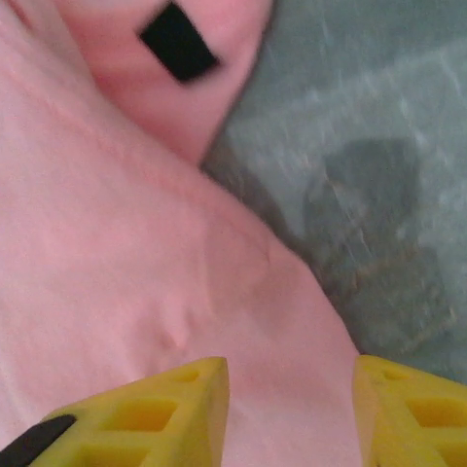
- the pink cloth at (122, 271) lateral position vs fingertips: left by 5.4 centimetres
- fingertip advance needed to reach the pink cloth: 3.5 centimetres
